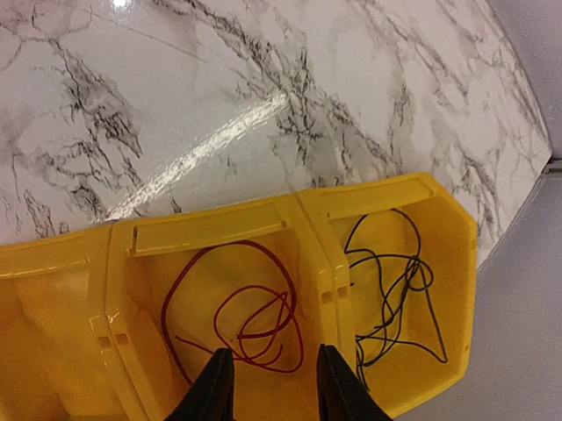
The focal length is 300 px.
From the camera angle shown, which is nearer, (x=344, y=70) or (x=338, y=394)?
(x=338, y=394)

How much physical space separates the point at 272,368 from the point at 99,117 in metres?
0.242

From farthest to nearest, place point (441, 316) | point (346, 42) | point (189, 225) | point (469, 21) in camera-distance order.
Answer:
point (469, 21)
point (346, 42)
point (441, 316)
point (189, 225)

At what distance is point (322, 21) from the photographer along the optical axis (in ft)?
0.755

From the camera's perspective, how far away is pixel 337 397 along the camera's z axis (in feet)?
0.226

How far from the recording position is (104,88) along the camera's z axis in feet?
0.626

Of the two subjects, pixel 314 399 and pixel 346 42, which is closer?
pixel 314 399

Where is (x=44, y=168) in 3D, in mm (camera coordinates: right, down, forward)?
(-173, -30, 182)

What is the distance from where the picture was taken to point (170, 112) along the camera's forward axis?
0.674 ft

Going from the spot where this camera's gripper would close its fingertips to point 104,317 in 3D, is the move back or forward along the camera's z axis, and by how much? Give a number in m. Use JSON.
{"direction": "forward", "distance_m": 0.035}

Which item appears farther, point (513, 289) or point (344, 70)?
point (513, 289)

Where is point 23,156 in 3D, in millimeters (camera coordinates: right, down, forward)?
(-194, -40, 177)

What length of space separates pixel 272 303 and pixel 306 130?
0.451 feet

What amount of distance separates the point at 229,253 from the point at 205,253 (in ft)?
0.059

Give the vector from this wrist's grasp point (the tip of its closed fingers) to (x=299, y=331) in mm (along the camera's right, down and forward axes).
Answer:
(17, 34, 106)

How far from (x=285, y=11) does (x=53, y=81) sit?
0.200 m

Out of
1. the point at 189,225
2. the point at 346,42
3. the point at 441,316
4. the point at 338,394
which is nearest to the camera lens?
the point at 338,394

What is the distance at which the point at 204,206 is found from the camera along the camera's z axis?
21.6cm

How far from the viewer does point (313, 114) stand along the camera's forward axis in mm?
232

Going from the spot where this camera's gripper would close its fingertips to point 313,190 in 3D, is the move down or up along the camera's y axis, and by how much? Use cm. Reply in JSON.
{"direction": "up", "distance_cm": 6.4}

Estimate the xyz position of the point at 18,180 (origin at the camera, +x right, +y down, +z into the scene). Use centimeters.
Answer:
(-19.8, -2.2, 17.7)

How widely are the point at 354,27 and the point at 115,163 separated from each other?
234 millimetres

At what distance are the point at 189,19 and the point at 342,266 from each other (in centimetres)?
21.3

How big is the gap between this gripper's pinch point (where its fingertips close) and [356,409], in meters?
0.039

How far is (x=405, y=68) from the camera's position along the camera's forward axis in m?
0.253

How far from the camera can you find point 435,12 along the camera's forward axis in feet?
0.864

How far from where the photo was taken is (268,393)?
22.1 centimetres
